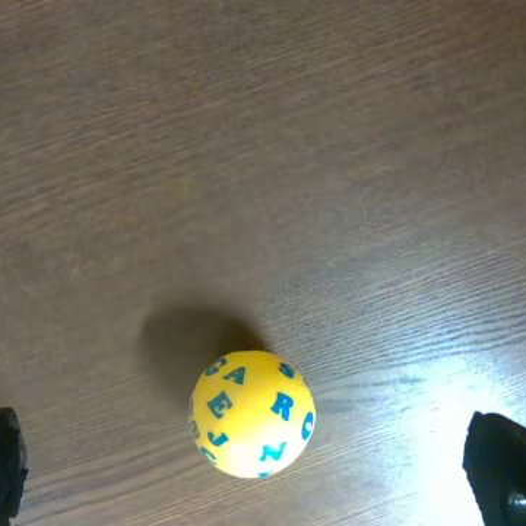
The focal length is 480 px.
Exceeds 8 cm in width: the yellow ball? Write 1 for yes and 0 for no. 0
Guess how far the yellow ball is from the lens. 22.7 cm
